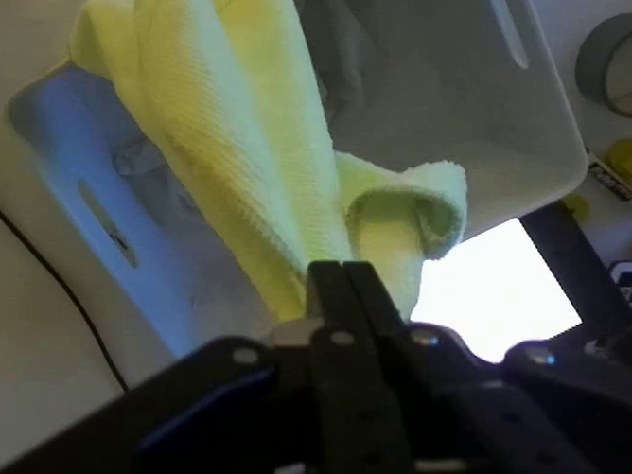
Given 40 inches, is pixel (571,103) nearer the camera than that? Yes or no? yes
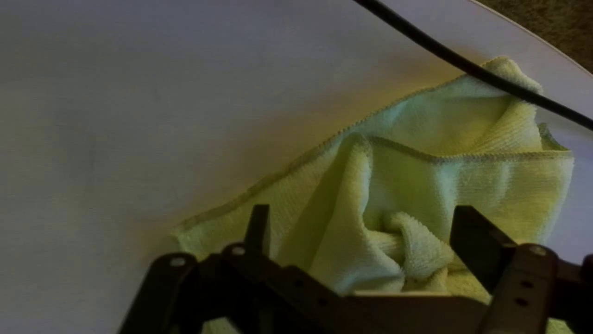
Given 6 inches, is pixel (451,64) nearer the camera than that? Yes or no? no
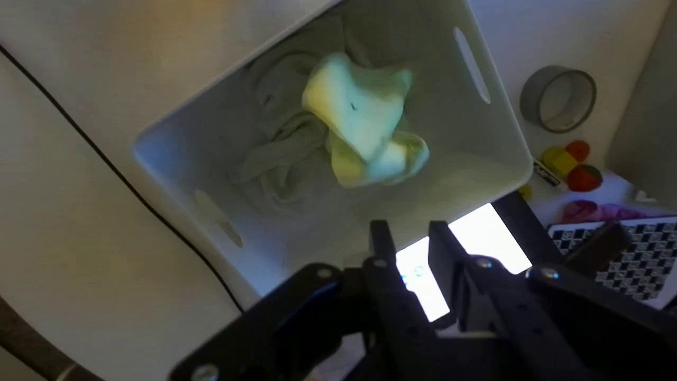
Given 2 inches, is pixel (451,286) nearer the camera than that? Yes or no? no
